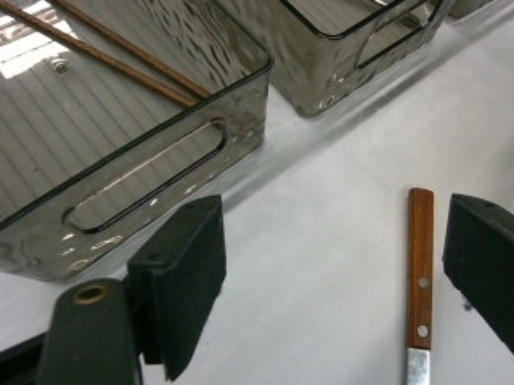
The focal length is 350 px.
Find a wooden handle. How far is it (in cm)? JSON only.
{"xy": [420, 198], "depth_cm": 22.6}
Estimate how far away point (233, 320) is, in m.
0.19
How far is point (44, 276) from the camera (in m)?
0.17
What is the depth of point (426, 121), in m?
0.27
